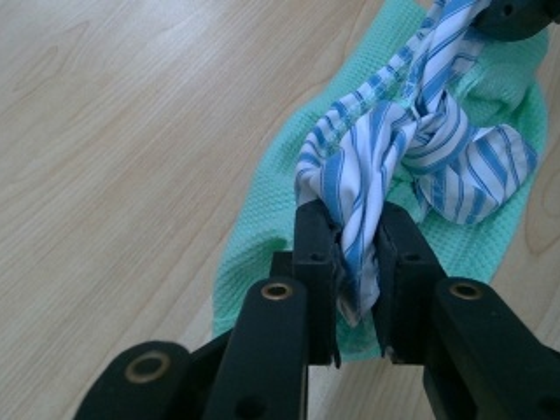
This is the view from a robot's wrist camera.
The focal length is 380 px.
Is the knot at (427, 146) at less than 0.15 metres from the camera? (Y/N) Y
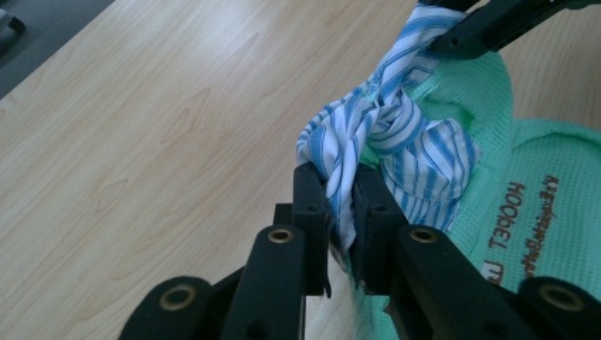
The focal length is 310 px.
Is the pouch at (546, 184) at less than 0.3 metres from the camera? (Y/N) Y
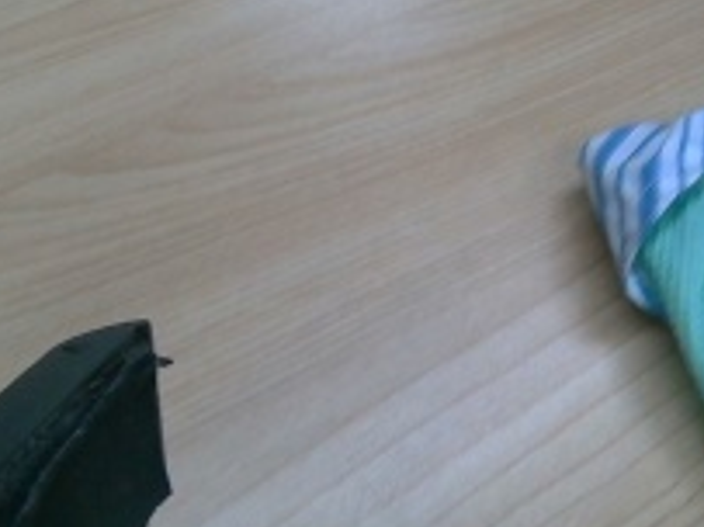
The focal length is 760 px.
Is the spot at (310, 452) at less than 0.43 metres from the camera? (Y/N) Y
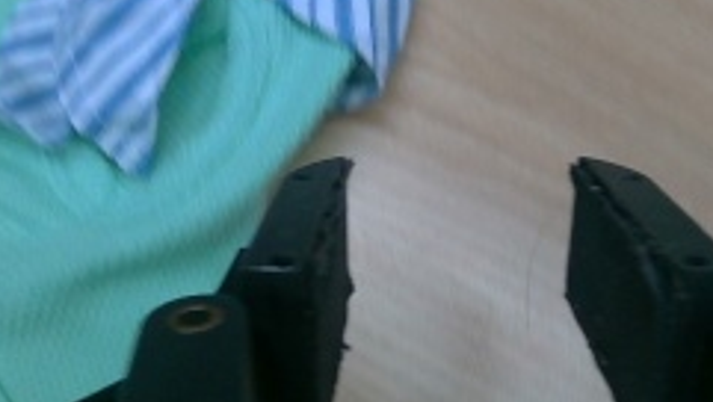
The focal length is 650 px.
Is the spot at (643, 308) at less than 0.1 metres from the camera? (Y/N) Y
